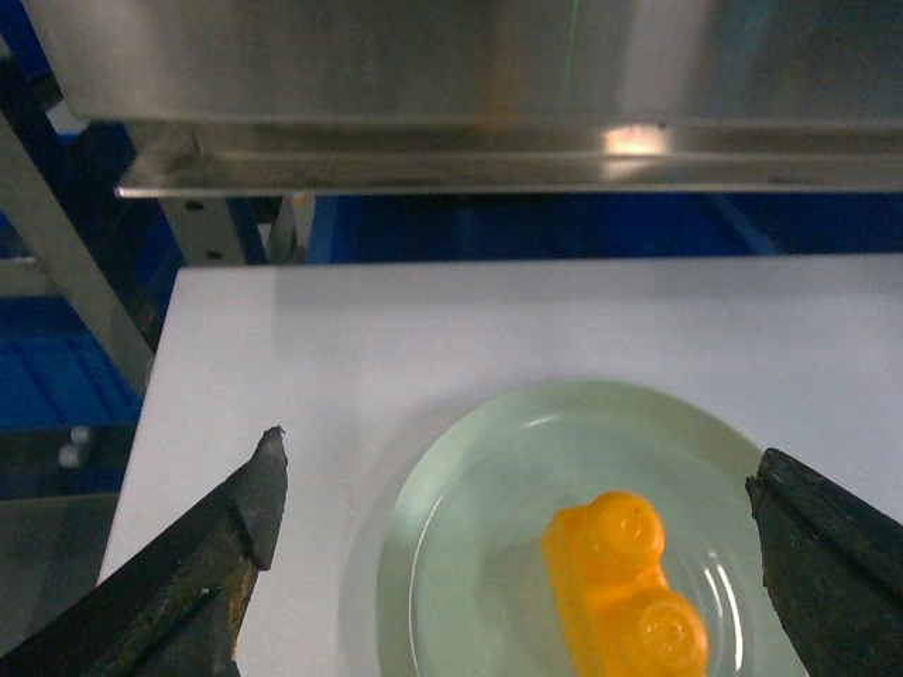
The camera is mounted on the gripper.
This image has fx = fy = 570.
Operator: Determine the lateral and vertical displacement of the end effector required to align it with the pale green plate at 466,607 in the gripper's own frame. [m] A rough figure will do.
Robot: In the gripper's frame, pointing the fingers straight at the pale green plate at 466,607 calls for a shift of 0.01 metres to the left and 0.12 metres down.
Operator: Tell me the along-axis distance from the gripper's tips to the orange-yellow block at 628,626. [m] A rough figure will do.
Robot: The orange-yellow block at 628,626: 0.03 metres.
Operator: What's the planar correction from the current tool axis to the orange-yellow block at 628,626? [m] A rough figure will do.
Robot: Shift 0.04 metres to the right and 0.09 metres down.
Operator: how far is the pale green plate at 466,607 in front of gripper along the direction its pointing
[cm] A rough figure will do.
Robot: 6 centimetres from the fingertips.
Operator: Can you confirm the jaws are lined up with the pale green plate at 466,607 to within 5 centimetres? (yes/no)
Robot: No
